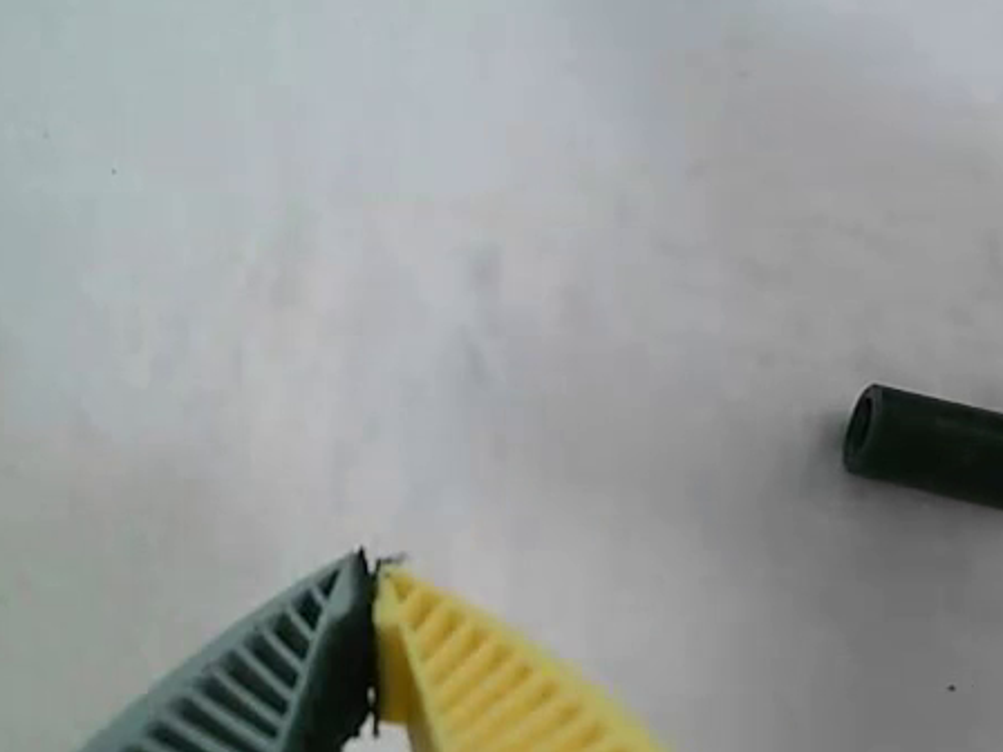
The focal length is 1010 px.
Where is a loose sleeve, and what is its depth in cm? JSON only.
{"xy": [954, 450], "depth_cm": 18.6}
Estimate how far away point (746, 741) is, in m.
0.180
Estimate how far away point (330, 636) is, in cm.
11.5
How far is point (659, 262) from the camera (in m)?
0.217
